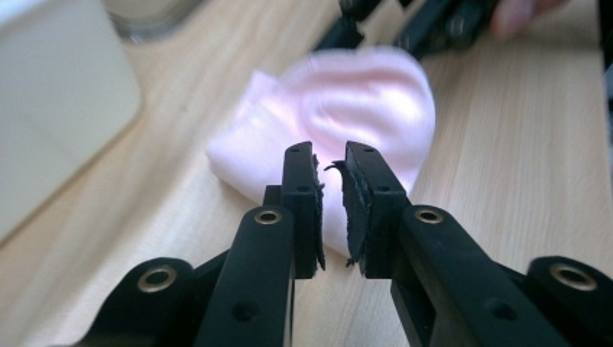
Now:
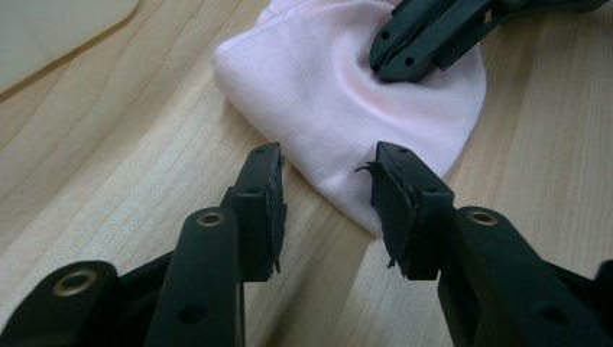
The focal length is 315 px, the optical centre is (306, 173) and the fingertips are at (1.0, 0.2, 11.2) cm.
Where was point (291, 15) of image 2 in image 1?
[257, 106]
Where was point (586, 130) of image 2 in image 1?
[520, 155]
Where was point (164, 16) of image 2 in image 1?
[161, 113]
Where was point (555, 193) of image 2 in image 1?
[495, 216]
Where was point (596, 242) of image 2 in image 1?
[531, 253]
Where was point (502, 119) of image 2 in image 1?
[446, 157]
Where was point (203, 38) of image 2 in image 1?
[192, 126]
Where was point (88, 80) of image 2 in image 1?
[109, 177]
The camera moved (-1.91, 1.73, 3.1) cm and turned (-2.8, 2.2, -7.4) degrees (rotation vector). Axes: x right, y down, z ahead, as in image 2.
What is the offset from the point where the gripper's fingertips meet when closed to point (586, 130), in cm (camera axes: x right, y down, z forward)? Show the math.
Match in image 1: (520, 155)
Lens distortion: small
With the camera's turn undone = (520, 155) rotated by (2.8, -2.2, 7.4) degrees = (505, 167)
Disparity in x = 505 - 586 = -81 px
Pixels from centre = 505 - 306 = 199 px
Depth = (focal length * move right - pixels from centre * move ahead) / disparity = (315 * (-1.91) - 199 * 3.1) / (-81) = (-601.65 - 616.9) / (-81) = -1218.55 / (-81) = 15.0 cm
Right of the camera ~ 13.5 cm
Down from the camera ~ -2.1 cm
Offset = (right, down, depth) - fingertips = (13.5, -2.1, 15.0) - (1.0, 0.2, 11.2) = (12.5, -2.3, 3.8) cm
Would closing now pinch that exact spot? no
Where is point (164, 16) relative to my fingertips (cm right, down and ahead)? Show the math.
Match in image 1: (161, 113)
Lens distortion: small
With the camera's turn undone = (161, 113) rotated by (2.8, -2.2, 7.4) degrees = (155, 76)
Disparity in y = 76 - 16 = 60 px
Pixels from centre = 76 - 173 = -97 px
Depth = (focal length * move down - pixels from centre * move ahead) / disparity = (315 * 1.73 - (-97) * 3.1) / 60 = (544.95 - (-300.7)) / 60 = 845.65 / 60 = 14.1 cm
Right of the camera ~ -6.5 cm
Down from the camera ~ -7.1 cm
Offset = (right, down, depth) - fingertips = (-6.5, -7.1, 14.1) - (1.0, 0.2, 11.2) = (-7.5, -7.3, 2.9) cm
Would closing now pinch that exact spot? no
